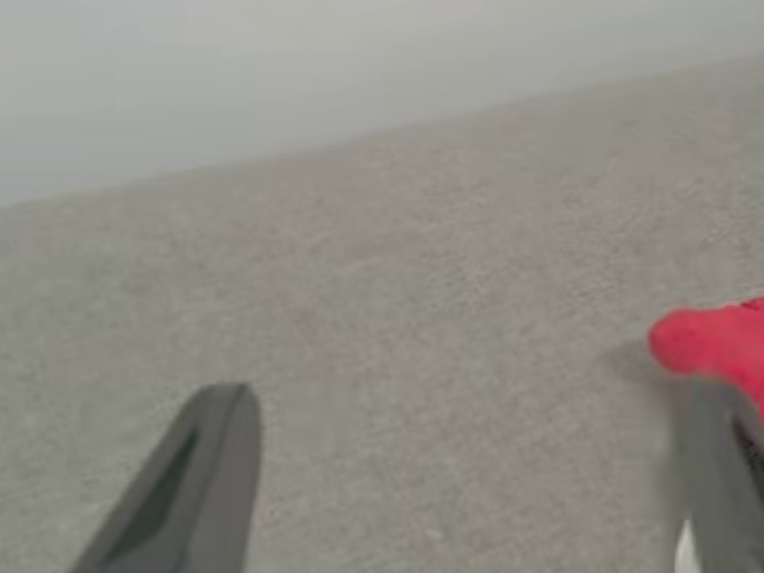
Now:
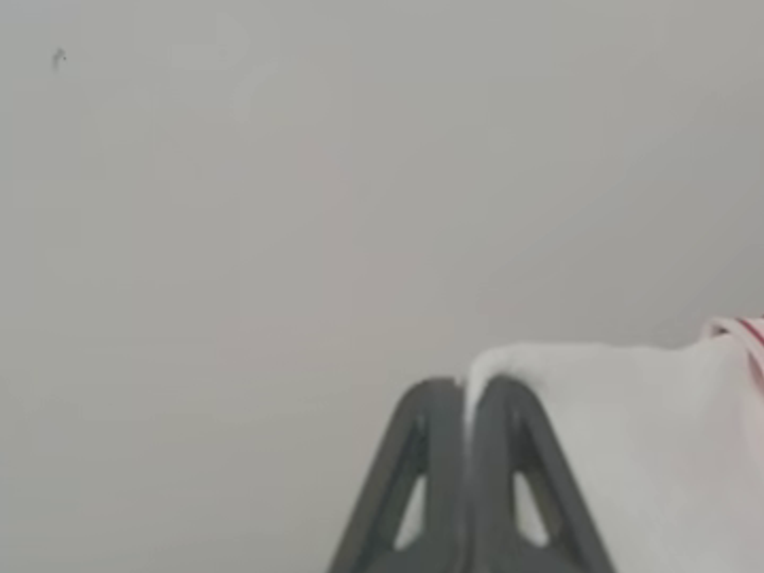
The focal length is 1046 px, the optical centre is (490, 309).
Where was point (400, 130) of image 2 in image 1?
out of view
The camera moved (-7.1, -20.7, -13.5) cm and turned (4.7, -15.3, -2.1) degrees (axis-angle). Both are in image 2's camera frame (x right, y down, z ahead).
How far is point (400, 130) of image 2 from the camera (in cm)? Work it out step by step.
In image 1: out of view, so can't triangulate
Depth by eye ≈ 50.2 cm
